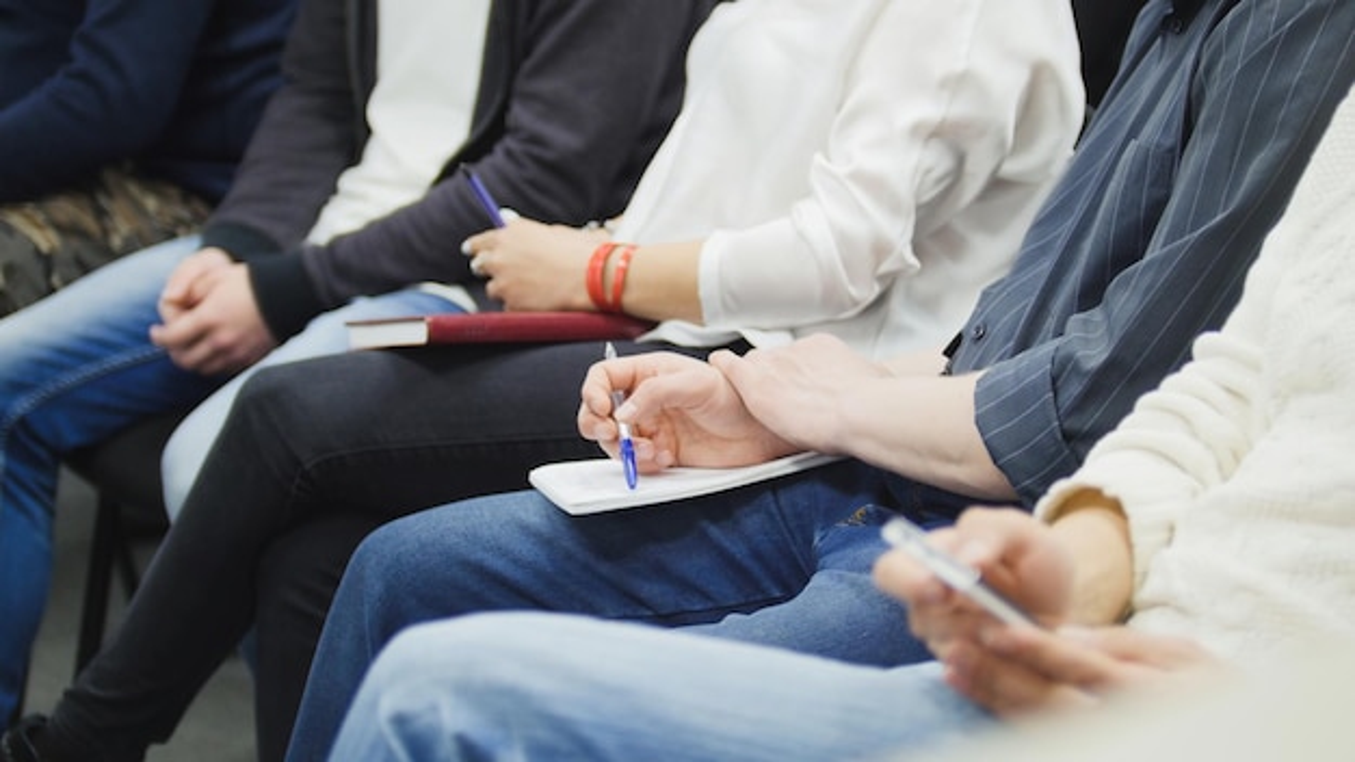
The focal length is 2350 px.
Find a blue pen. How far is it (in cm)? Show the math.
Location: (624, 431)
Endpoints: (607, 343), (633, 488)
Size in pixels = sqrt((633 - 607)**2 + (488 - 343)**2) = 147 px
Real size ~ 11.4 cm
Depth = focal length * real size / size in pixels = 2350 * 11.4 / 147 = 182.2 cm
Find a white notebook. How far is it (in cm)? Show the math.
Location: (652, 488)
Endpoints: (533, 485), (836, 460)
Size in pixels = sqrt((836 - 533)**2 + (485 - 460)**2) = 304 px
Real size ~ 23.7 cm
Depth = focal length * real size / size in pixels = 2350 * 23.7 / 304 = 183.2 cm
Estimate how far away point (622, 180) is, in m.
2.359
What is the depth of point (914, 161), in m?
1.977
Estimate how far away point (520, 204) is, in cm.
231.0
